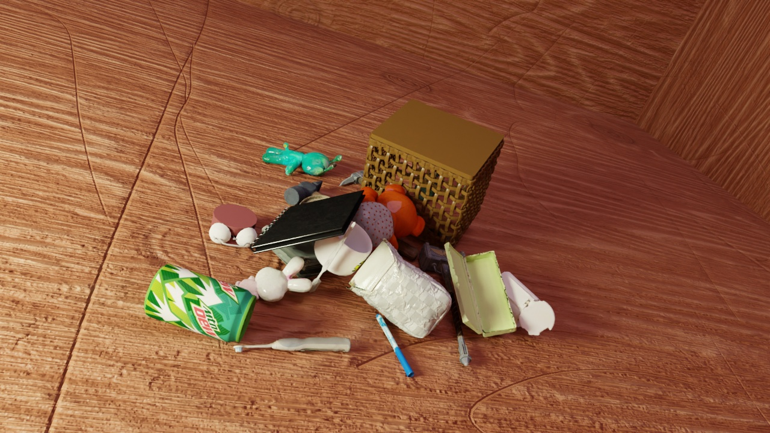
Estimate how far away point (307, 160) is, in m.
1.347
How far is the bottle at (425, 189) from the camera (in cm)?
153.8
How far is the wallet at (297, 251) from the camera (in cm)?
105.9
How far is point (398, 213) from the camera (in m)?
1.111
